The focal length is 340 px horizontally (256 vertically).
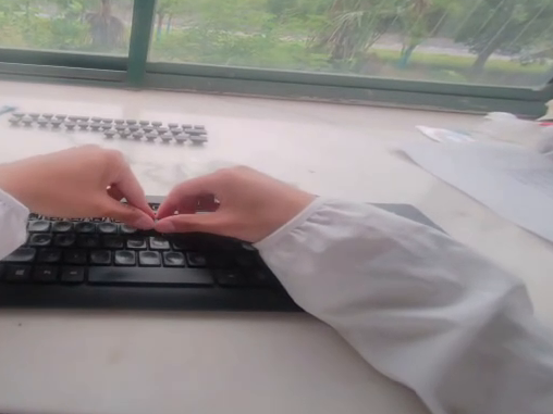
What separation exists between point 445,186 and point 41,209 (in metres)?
0.509

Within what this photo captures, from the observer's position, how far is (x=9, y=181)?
16.7 centimetres

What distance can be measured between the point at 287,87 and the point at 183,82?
0.242m

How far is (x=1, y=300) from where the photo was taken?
0.186m

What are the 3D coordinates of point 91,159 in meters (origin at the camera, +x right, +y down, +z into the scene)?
(-0.121, -0.042, 0.206)

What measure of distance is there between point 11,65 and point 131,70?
27.0 cm

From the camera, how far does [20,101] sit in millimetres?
471

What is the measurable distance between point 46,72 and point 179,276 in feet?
2.285

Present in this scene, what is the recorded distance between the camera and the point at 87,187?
207mm

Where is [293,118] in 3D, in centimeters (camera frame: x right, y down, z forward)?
(3.1, -22.2, 69.7)

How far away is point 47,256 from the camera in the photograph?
21.6 centimetres

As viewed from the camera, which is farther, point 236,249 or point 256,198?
point 236,249

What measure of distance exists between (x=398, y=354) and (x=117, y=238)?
0.634ft

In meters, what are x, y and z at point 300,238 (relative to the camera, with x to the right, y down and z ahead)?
(0.012, 0.026, 0.247)

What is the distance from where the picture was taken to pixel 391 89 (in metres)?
0.939

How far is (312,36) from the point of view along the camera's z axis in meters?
5.225

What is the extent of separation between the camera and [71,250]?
0.752 ft

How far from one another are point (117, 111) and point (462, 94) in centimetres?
81.2

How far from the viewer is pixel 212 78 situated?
752 millimetres
